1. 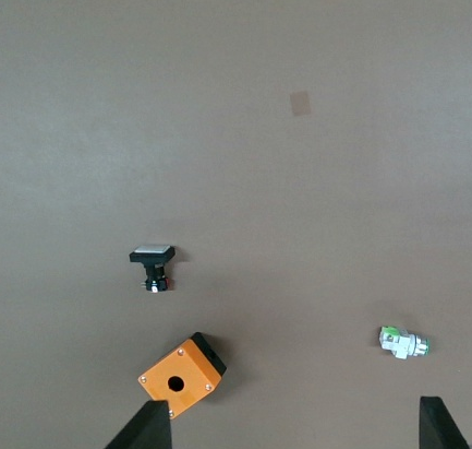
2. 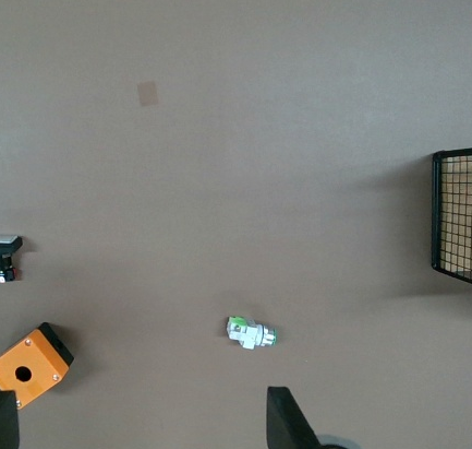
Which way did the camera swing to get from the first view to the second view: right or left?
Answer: Right
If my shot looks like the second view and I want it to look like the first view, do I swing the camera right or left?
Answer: Left
